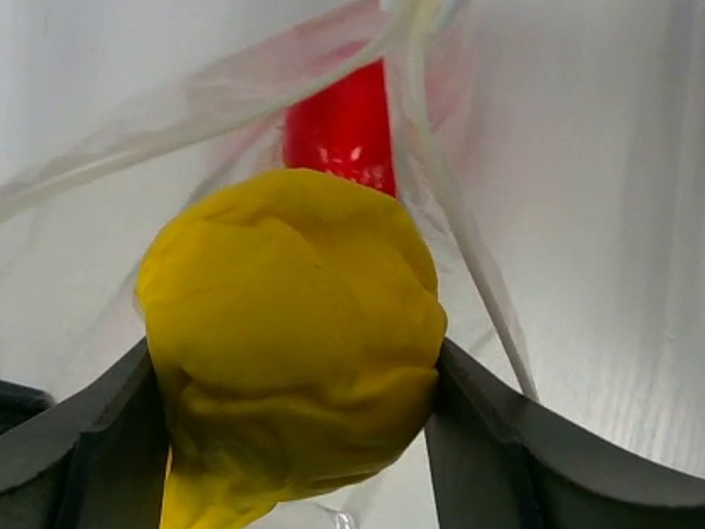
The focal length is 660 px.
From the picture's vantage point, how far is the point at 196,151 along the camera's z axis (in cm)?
39.9

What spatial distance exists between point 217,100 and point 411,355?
0.30 meters

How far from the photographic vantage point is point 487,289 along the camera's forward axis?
343 mm

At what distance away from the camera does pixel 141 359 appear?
0.403 feet

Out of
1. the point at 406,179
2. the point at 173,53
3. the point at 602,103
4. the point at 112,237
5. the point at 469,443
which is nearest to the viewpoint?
the point at 469,443

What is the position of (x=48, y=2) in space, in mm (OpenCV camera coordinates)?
(-210, -181, 442)

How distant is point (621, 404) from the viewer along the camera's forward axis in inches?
12.75

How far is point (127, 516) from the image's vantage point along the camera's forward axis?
99 millimetres

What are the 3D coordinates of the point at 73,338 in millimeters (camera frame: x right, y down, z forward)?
(-204, 54, 471)

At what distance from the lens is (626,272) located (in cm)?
31.6

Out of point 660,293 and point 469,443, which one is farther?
point 660,293

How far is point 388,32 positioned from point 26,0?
28.2cm

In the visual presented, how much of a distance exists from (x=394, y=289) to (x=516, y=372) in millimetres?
238

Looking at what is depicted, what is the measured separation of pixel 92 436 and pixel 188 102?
34.0 centimetres

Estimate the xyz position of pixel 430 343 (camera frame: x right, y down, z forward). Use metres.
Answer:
(0.014, 0.015, 0.124)

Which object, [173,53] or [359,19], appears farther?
[173,53]

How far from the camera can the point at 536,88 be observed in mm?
321

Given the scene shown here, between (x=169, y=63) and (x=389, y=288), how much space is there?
0.33 metres

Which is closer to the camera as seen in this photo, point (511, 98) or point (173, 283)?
point (173, 283)

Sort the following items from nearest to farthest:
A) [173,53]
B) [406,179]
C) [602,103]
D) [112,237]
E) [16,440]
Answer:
1. [16,440]
2. [602,103]
3. [406,179]
4. [173,53]
5. [112,237]

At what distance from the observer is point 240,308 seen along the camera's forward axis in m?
0.11

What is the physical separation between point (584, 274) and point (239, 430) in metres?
0.25

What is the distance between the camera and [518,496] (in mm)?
83
